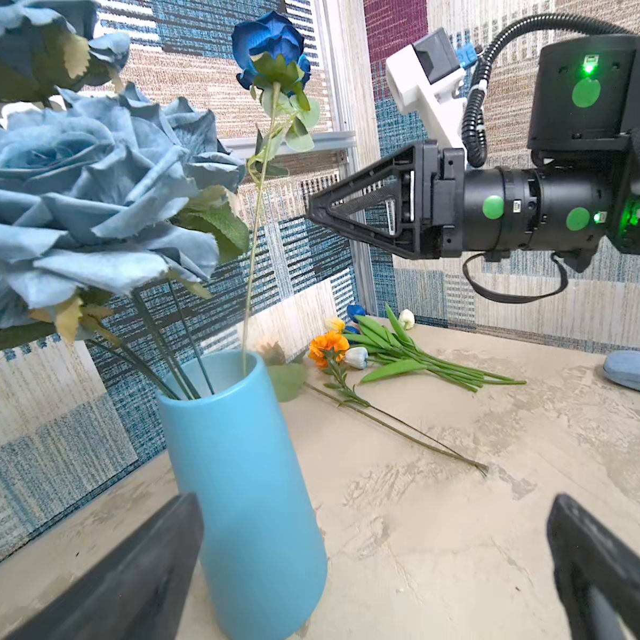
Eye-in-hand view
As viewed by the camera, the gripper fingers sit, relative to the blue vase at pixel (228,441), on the right.
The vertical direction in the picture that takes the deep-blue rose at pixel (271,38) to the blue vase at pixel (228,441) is down.
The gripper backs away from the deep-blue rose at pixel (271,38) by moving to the right.
